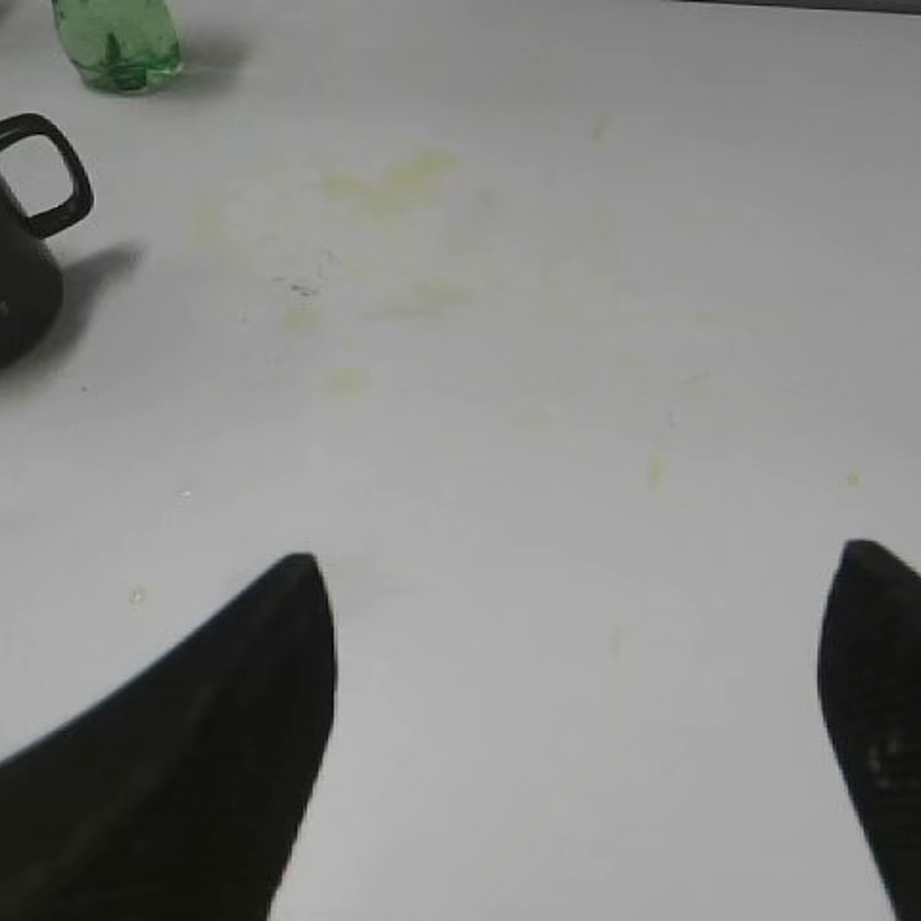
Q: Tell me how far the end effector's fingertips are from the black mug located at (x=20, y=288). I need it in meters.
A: Around 0.369 meters to the black mug located at (x=20, y=288).
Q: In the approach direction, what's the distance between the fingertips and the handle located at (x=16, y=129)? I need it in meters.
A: I'd say 0.309 meters.
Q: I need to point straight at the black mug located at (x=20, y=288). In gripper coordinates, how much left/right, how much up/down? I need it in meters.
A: Aligning the claw with the black mug located at (x=20, y=288) in the tool frame takes 0.228 meters left and 0.038 meters down.
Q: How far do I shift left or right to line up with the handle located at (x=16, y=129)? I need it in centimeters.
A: It comes to 22.5 centimeters left.
